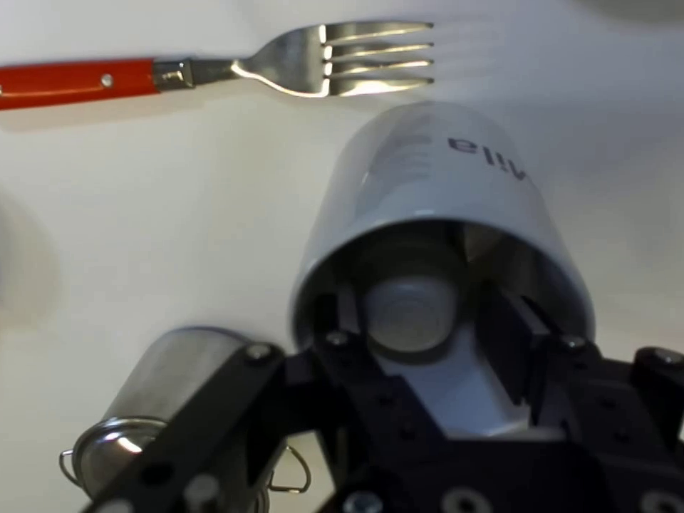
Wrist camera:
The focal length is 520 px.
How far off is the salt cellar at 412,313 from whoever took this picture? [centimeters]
17.0
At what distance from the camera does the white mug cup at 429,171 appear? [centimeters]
15.2
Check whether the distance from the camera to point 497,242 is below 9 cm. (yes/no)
No
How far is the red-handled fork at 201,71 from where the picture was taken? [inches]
8.1
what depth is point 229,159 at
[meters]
0.231
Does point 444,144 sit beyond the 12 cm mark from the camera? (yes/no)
Yes
